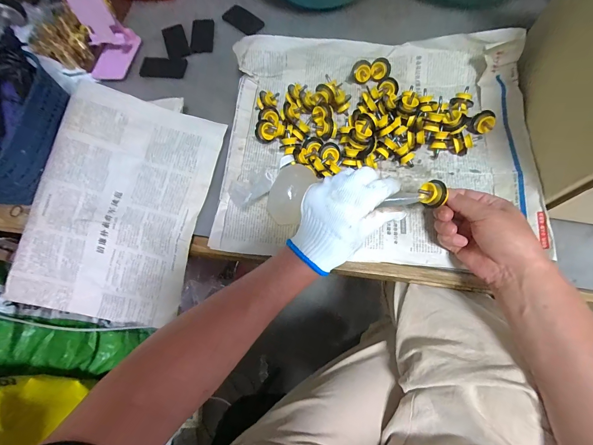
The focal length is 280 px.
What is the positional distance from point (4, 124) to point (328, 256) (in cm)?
49.9

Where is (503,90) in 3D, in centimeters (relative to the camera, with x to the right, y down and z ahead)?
(31.9, -20.2, 43.1)

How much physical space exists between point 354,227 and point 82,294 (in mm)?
395

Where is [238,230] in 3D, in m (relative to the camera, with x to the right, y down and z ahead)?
(-0.083, 0.012, 0.409)

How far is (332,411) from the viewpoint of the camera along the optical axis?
1.202 ft

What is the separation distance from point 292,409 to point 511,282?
1.062 feet

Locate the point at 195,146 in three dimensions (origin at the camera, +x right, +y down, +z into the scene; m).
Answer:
(-0.156, -0.116, 0.444)

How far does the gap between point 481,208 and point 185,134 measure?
1.376 feet

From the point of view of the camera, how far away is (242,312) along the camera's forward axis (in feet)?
1.002

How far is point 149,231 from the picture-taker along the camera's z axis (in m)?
0.421

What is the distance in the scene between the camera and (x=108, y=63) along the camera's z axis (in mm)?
540

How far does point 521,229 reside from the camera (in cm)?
29.1

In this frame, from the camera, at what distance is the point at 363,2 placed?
0.578 meters

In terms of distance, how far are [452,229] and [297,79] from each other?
0.357m

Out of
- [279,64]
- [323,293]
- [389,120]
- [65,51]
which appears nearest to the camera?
[389,120]

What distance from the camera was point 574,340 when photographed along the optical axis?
0.785ft

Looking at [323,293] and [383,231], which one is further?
[323,293]

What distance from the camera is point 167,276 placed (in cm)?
42.5

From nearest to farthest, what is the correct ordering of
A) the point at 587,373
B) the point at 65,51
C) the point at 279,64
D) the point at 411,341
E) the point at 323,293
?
the point at 587,373 < the point at 411,341 < the point at 279,64 < the point at 65,51 < the point at 323,293

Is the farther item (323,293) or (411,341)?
(323,293)

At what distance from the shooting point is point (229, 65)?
517mm

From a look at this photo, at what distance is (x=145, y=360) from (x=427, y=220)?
374 mm
